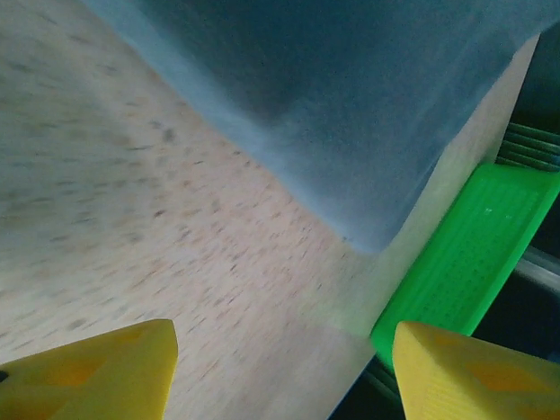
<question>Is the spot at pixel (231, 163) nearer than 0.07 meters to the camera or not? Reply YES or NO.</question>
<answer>NO</answer>
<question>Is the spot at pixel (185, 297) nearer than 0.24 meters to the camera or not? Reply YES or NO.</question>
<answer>YES</answer>
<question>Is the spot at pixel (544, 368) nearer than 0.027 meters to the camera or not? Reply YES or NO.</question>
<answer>NO</answer>
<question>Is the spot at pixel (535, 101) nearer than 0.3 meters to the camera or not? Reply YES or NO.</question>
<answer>NO</answer>
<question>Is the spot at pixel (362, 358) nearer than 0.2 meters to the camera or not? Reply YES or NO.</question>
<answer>NO</answer>
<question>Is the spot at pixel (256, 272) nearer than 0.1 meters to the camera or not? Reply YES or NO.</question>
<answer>NO</answer>
